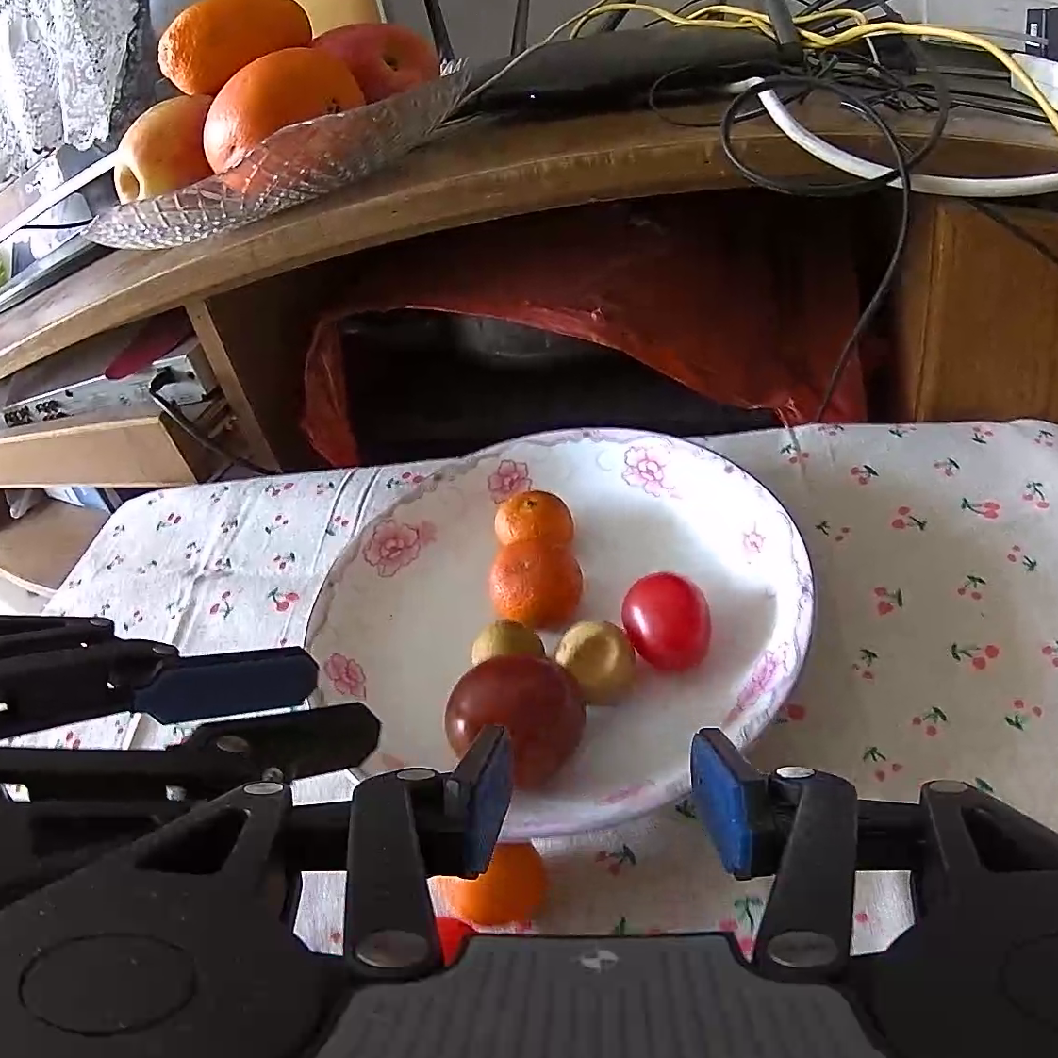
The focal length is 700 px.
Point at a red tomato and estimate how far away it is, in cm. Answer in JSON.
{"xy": [665, 614], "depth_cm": 22.5}
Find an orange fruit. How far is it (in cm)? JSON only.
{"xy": [534, 579], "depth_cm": 24.4}
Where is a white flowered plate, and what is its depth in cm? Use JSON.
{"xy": [403, 605], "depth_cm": 27.0}
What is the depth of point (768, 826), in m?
0.094
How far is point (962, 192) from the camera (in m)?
0.211
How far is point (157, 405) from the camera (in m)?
0.356
